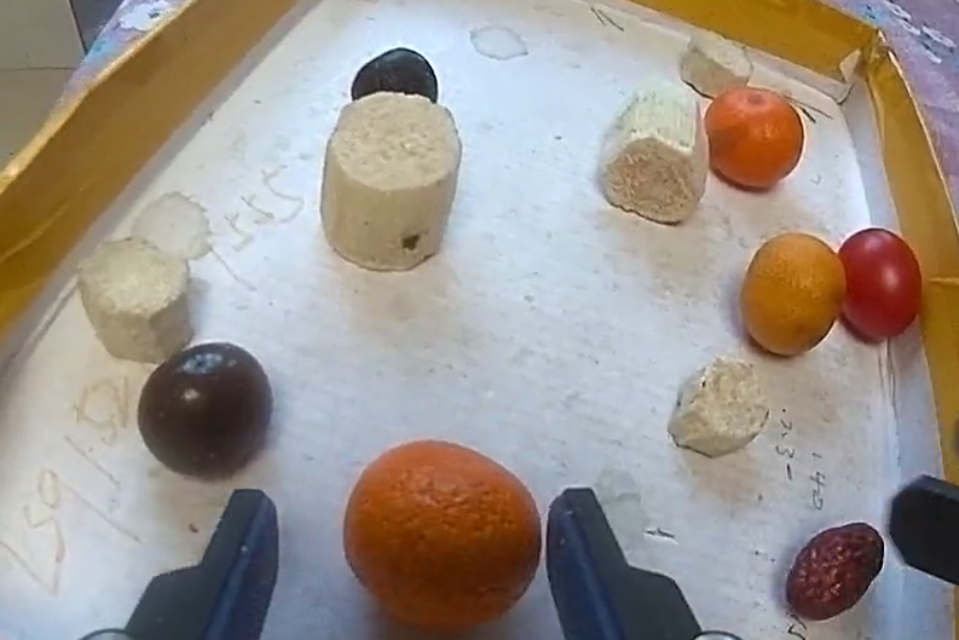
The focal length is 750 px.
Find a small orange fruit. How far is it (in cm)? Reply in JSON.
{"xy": [443, 532], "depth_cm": 11.6}
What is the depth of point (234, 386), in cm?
13.8
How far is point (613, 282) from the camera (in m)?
0.196
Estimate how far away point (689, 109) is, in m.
0.204
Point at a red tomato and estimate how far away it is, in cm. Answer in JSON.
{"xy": [879, 265], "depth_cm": 18.4}
